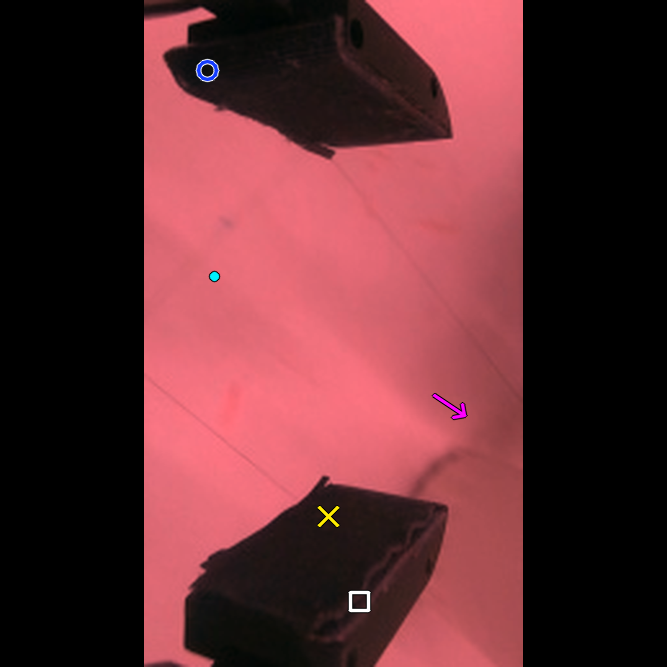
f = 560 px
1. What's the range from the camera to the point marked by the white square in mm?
86
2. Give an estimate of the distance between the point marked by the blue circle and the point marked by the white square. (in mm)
81
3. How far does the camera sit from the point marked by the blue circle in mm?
79
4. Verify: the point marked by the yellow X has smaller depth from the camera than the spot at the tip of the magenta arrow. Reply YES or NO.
YES.
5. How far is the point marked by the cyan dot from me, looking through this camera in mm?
176
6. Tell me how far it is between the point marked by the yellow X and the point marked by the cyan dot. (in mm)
92
